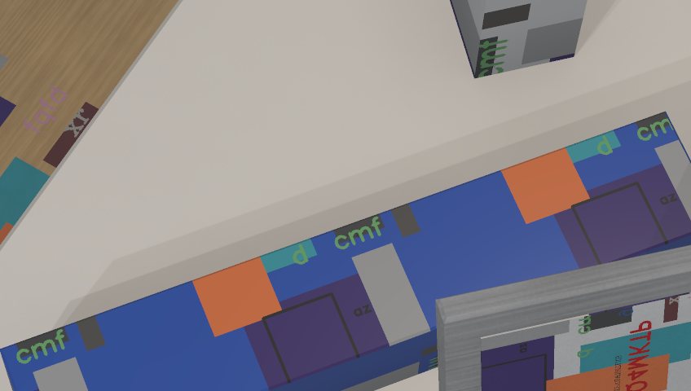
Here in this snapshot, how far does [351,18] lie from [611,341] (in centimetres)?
26.1

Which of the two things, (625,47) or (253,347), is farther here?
(625,47)

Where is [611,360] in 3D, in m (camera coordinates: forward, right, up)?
(0.581, 0.067, -0.041)

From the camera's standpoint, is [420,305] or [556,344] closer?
[556,344]

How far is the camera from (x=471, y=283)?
0.73m

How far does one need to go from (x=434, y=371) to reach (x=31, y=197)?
43.42 inches

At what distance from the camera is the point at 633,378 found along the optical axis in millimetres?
589

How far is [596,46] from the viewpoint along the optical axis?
807 millimetres

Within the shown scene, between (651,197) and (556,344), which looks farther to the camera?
(651,197)

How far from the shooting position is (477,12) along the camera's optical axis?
0.77 metres

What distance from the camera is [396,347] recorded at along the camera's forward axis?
72.2 cm

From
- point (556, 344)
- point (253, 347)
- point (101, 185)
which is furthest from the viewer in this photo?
point (101, 185)

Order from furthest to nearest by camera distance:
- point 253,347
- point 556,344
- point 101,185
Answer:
point 101,185, point 253,347, point 556,344

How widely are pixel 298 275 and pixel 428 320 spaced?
43mm

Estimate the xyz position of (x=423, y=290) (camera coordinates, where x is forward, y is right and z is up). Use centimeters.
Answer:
(72.6, 2.4, -3.0)

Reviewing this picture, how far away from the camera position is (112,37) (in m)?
1.88

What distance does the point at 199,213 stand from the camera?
30.58 inches

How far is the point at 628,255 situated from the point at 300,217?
114 millimetres

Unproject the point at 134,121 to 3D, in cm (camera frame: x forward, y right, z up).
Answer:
(79.1, -7.2, 2.5)

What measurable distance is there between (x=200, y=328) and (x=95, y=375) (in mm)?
35

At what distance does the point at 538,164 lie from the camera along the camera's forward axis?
0.74m

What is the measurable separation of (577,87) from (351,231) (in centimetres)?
11.3

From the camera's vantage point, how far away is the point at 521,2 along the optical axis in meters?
0.76
